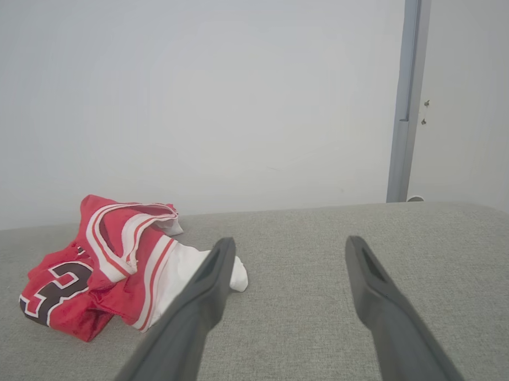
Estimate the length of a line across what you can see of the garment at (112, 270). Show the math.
Actual span ≈ 17.0 cm
Edge pixels: (67, 333), (162, 204)
Span in the image = √((162 − 67)² + (333 − 204)²) = 160 px
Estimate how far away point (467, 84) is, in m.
0.56
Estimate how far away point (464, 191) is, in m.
0.67
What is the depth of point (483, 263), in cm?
28.9
